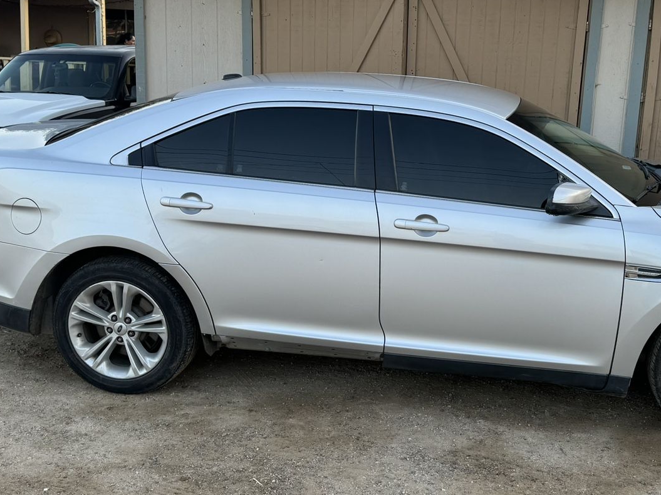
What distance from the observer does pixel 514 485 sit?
416 centimetres

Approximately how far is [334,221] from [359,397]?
109cm

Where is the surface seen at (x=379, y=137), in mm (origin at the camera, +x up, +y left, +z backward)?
(559, -254, -4742)

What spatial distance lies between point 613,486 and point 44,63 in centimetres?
815

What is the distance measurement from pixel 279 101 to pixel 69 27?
21.4m

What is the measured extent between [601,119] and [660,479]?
11.4ft

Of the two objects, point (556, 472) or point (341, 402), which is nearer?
point (556, 472)

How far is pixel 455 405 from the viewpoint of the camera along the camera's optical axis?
507cm

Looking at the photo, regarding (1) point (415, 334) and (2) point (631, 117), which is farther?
(2) point (631, 117)

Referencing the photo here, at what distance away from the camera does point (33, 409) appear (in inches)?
198

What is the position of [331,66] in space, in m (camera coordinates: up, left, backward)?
(1.47, -0.01, -7.57)

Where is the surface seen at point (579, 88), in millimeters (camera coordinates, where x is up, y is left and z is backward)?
(1216, -1901, -6955)

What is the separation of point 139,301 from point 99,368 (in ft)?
1.42

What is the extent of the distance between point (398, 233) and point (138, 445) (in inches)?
63.2

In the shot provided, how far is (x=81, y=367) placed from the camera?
5.16 m

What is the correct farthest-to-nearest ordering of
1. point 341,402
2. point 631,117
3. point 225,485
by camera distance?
point 631,117 → point 341,402 → point 225,485

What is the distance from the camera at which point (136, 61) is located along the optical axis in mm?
7942

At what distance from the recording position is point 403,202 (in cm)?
461

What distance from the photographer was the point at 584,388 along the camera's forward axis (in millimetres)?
4752

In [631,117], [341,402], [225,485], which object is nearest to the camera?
[225,485]

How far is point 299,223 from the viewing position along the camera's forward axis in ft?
15.4

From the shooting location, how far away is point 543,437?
4.66 m

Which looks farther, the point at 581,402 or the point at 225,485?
the point at 581,402
